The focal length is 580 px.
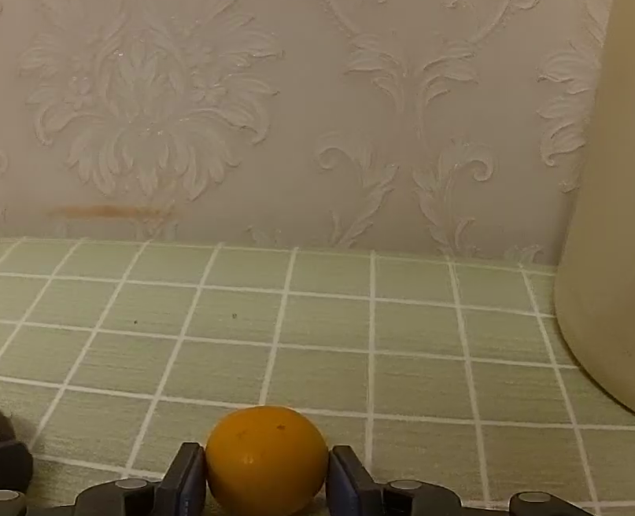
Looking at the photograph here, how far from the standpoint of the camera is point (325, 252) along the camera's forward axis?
29.0 cm

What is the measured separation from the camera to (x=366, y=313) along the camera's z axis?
0.25m

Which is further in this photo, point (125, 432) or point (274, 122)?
point (274, 122)

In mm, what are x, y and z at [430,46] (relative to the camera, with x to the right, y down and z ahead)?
(54, -99, 261)

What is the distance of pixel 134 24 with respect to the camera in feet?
0.87

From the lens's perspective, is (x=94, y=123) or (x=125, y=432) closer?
(x=125, y=432)

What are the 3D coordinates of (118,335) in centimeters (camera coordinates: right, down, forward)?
(-8.2, 3.1, 23.1)

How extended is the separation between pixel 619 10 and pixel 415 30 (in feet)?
0.33

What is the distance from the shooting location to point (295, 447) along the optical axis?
0.437 ft

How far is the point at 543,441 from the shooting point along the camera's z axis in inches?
7.40

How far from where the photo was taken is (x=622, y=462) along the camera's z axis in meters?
0.18

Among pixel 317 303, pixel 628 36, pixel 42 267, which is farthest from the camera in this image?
pixel 42 267

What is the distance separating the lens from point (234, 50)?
0.27m

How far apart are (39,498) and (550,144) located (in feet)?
0.89

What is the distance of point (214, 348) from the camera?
226 millimetres

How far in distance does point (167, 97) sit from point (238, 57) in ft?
0.14

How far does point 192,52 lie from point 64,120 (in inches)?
3.25

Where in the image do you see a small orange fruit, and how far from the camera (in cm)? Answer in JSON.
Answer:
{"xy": [266, 463], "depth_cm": 12.9}
